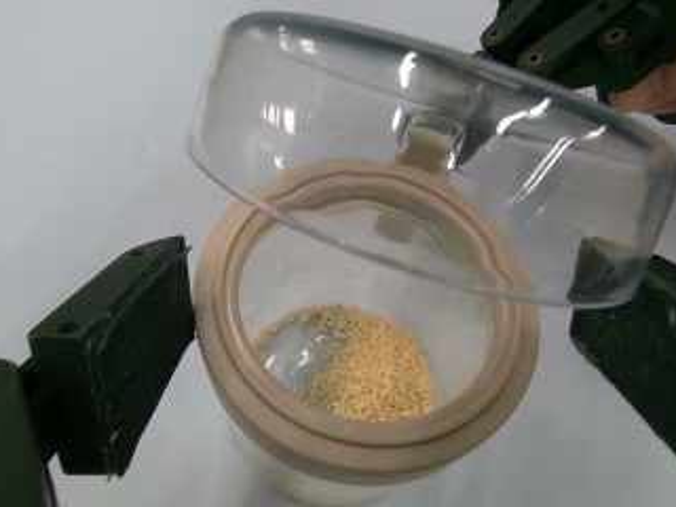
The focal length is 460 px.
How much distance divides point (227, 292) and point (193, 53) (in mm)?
251

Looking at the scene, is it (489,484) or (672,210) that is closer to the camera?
(489,484)

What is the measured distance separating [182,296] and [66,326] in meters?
0.024

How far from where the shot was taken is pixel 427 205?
0.328 ft

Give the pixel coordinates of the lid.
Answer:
(546,189)

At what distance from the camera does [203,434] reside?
17.0 cm

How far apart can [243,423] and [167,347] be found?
0.073ft

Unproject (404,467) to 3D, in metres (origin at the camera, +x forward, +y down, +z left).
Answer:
(0.087, 0.041, -0.013)

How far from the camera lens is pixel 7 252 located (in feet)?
0.659

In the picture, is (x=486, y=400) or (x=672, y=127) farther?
(x=672, y=127)

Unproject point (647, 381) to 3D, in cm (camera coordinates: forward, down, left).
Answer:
(7.6, 2.1, -5.2)

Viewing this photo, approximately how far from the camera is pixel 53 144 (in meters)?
0.237

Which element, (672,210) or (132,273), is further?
(672,210)

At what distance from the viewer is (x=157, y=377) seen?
0.261 feet

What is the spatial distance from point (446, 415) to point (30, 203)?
216 millimetres

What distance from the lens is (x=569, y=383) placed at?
0.196 meters

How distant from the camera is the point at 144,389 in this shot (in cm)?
7.6

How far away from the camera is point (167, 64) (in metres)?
0.280
